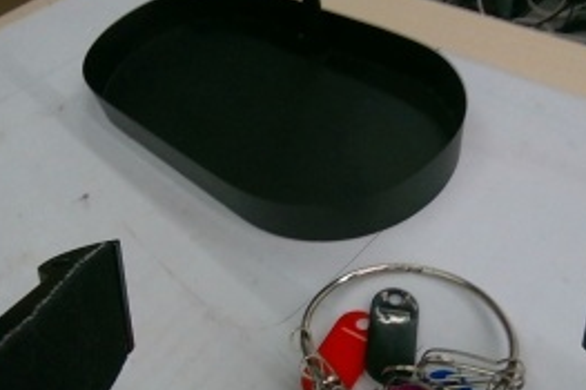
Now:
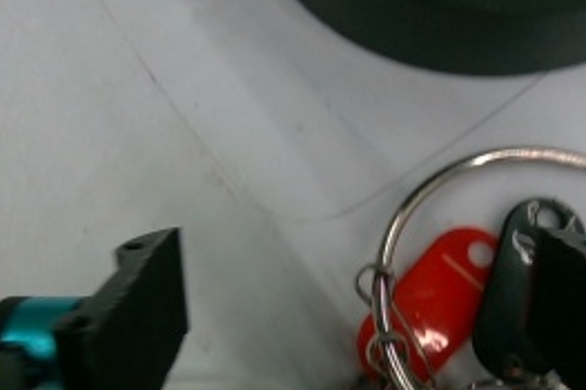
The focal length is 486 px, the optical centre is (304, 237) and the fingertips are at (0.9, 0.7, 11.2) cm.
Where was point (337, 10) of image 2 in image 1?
[267, 220]
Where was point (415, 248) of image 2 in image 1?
[327, 327]
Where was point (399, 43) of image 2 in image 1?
[301, 229]
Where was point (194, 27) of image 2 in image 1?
[191, 243]
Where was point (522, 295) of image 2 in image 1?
[387, 337]
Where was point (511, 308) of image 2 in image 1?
[382, 344]
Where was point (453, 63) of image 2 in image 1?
[330, 234]
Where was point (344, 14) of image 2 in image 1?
[270, 222]
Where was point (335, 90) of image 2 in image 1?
[272, 260]
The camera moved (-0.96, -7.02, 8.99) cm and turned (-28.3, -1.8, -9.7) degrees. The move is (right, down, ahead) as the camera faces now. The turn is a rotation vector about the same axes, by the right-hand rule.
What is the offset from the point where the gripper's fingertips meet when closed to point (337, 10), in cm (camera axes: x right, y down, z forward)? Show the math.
In image 1: (267, 220)
Lens distortion: small
Without the rotation = (267, 220) rotated by (28.3, 1.8, 9.7) degrees = (305, -52)
Shift in y = -52 − 10 = -62 px
Pixels from centre = -52 − 237 = -289 px
Depth = (focal length × move down − pixels from centre × move ahead) / shift = (486 × (-7.02) − (-289) × 8.99) / (-62) = (-3411.72 − (-2598.11)) / (-62) = -813.61 / (-62) = 13.1 cm
Right of the camera = (x − centre x) × depth / focal length = (337 − 304) × 13.1 / 486 = 0.9 cm
Down from the camera = (y − centre y) × depth / focal length = (10 − 237) × 13.1 / 486 = -6.1 cm
From the fingertips = (right, down, depth) − fingertips = (0.9, -6.1, 13.1) − (0.9, 0.7, 11.2) = (0.0, -6.8, 1.9) cm
Would closing now pinch that exact spot? no
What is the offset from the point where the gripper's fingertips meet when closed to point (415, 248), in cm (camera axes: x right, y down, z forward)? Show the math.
In image 1: (327, 327)
Lens distortion: small
Without the rotation = (327, 327) rotated by (28.3, 1.8, 9.7) degrees = (349, 86)
Shift in y = 86 − 248 = -162 px
Pixels from centre = 86 − 237 = -151 px
Depth = (focal length × move down − pixels from centre × move ahead) / shift = (486 × (-7.02) − (-151) × 8.99) / (-162) = (-3411.72 − (-1357.49)) / (-162) = -2054.23 / (-162) = 12.7 cm
Right of the camera = (x − centre x) × depth / focal length = (415 − 304) × 12.7 / 486 = 2.9 cm
Down from the camera = (y − centre y) × depth / focal length = (248 − 237) × 12.7 / 486 = 0.3 cm
From the fingertips = (right, down, depth) − fingertips = (2.9, 0.3, 12.7) − (0.9, 0.7, 11.2) = (2.0, -0.4, 1.5) cm
Would closing now pinch that exact spot? maybe
